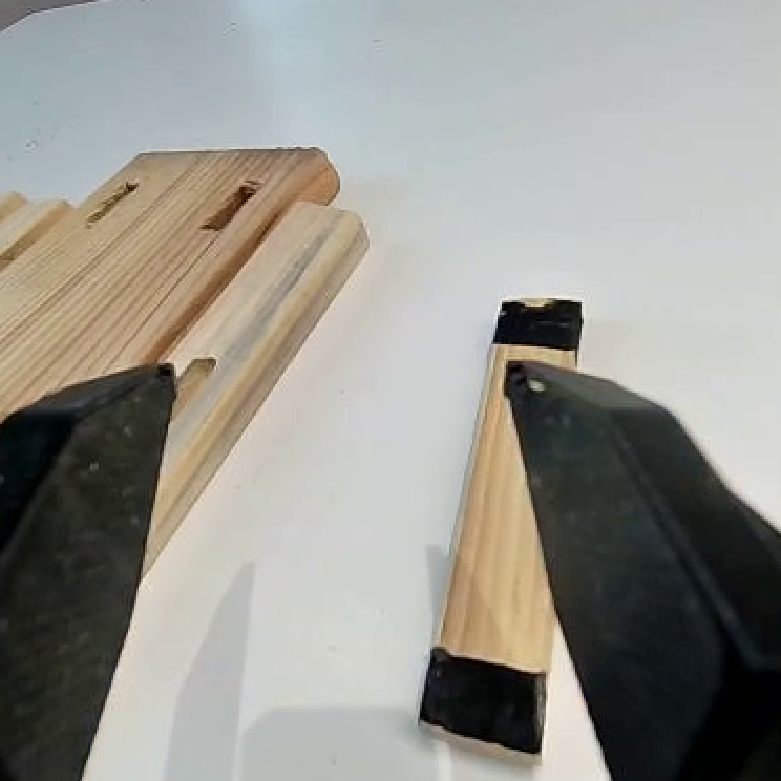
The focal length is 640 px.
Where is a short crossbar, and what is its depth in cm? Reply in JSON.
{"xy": [513, 517], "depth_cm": 15.1}
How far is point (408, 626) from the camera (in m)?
0.152
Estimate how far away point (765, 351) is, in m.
0.177
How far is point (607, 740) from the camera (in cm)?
7.3
